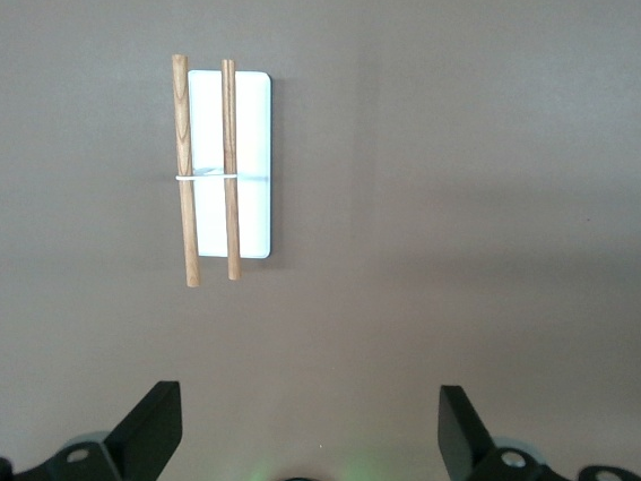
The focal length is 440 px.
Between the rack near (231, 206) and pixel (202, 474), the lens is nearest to the rack near (231, 206).
